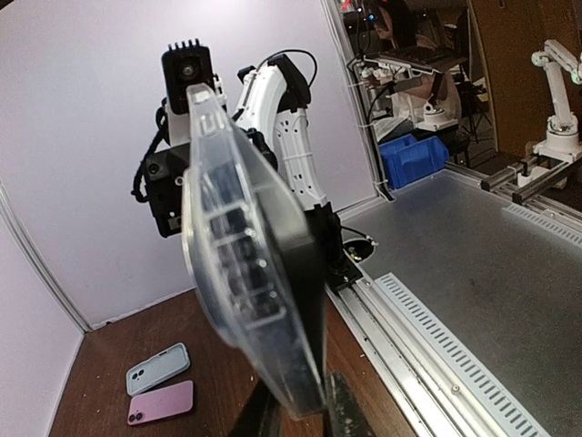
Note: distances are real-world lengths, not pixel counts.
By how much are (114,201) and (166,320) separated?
332mm

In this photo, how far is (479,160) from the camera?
8.427 ft

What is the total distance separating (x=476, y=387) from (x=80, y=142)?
936mm

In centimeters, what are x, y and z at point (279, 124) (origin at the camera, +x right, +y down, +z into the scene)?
(-3.5, -18.9, 53.8)

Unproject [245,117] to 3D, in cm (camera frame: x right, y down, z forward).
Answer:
(-7.3, -15.2, 40.0)

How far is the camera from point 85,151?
629mm

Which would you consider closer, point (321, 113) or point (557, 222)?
point (557, 222)

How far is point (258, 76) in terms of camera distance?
45.2cm

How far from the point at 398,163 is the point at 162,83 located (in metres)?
0.670

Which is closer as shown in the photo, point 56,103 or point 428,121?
point 56,103

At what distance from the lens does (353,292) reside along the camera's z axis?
573mm

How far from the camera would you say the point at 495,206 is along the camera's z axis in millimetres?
634

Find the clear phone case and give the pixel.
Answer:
[224, 247]

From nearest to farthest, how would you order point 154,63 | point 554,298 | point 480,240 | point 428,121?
point 554,298
point 480,240
point 154,63
point 428,121

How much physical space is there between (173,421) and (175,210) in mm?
401

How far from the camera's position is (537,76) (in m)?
1.738

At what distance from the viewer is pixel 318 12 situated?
0.645m

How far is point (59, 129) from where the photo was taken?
0.586 m

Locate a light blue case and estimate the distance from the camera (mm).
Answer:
[157,367], 534 mm

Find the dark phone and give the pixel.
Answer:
(306, 274)
